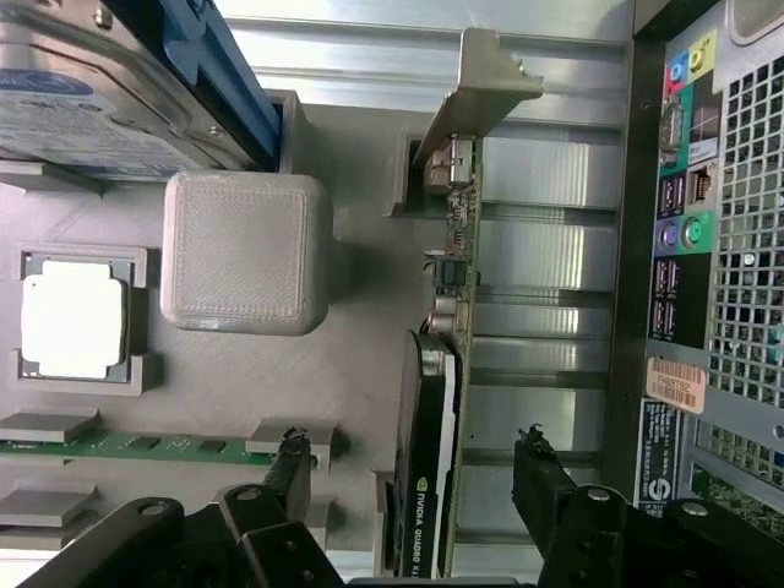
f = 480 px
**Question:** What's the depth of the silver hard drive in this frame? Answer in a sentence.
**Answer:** By my estimate, the silver hard drive is 11.2 cm from the camera.

